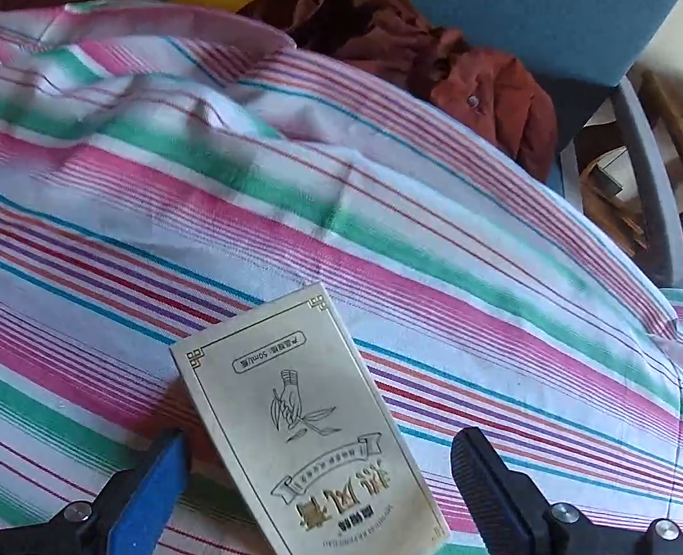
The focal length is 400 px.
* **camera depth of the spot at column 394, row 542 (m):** 0.10
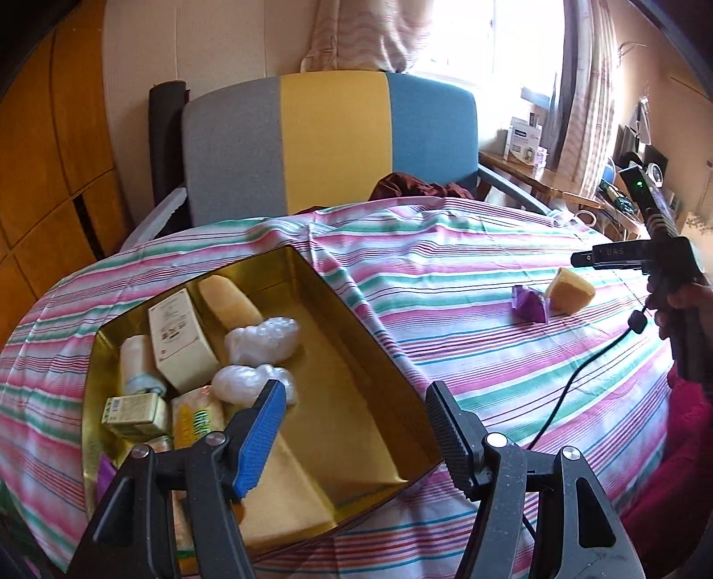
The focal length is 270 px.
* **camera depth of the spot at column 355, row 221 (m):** 0.44
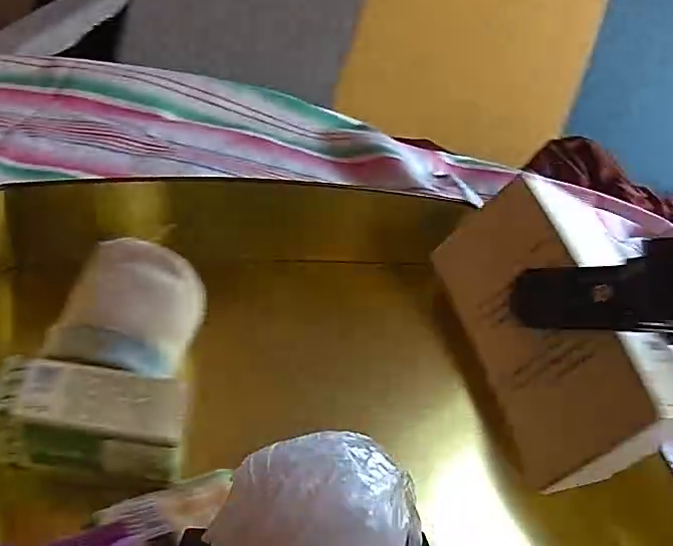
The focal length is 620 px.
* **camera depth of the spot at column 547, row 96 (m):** 0.99
